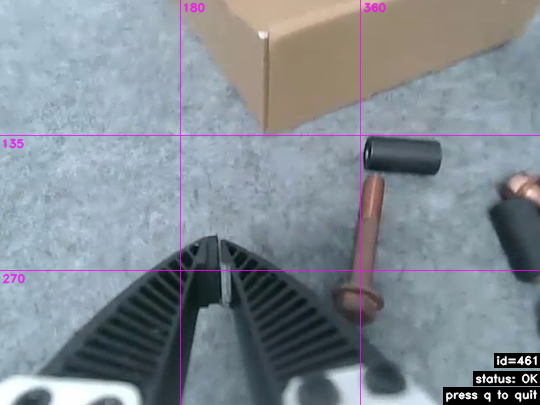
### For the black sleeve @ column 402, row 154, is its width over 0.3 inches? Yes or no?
yes

